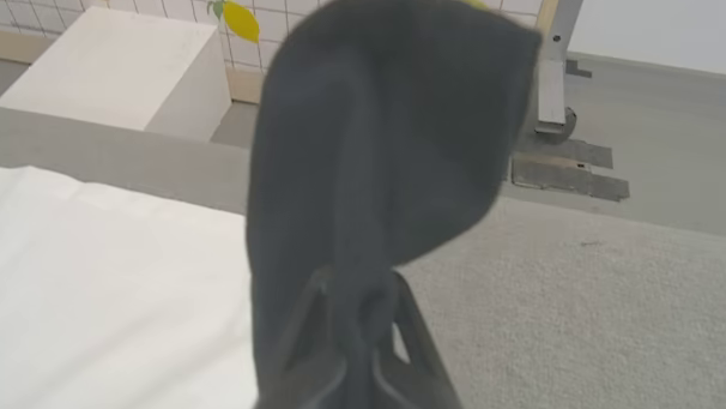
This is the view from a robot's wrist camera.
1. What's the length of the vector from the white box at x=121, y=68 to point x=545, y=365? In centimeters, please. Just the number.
73.5
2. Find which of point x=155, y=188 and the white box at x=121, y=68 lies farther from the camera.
white box at x=121, y=68
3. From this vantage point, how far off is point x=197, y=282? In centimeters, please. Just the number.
32.9
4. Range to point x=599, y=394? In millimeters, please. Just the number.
298
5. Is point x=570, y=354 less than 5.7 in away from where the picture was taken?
No
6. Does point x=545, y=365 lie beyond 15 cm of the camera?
Yes
